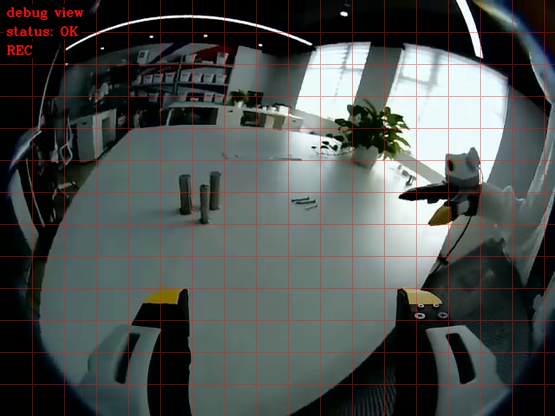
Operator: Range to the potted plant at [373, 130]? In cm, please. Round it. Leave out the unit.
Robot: 79
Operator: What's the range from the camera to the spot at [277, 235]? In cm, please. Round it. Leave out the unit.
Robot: 30
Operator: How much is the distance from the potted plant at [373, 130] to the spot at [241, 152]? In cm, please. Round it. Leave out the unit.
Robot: 65
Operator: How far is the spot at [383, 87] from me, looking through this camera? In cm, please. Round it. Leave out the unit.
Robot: 209
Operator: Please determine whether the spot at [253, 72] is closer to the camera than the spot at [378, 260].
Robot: Nope.
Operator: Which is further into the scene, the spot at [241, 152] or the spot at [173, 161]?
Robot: spot at [241, 152]
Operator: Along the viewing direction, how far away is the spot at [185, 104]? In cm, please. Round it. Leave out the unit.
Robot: 245
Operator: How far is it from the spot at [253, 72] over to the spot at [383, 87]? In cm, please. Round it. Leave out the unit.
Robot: 406
